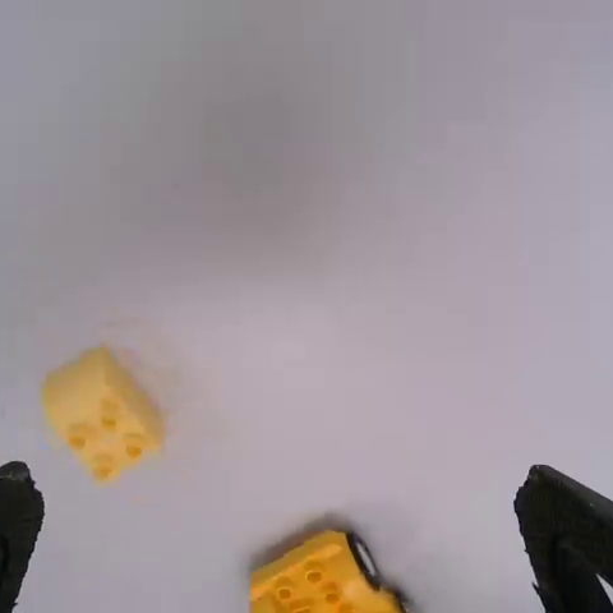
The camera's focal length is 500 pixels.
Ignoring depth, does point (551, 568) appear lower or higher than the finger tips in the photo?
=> lower
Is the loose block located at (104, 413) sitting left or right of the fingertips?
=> left
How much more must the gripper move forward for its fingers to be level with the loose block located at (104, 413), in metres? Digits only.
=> 0.090
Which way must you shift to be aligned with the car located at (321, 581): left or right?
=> right
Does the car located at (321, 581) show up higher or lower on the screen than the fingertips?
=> lower
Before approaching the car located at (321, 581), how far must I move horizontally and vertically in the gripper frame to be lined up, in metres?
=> 0.021 right, then 0.138 down
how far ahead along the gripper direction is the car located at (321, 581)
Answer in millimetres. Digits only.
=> 79
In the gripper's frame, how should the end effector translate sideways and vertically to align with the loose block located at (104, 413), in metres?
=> 0.068 left, then 0.051 down
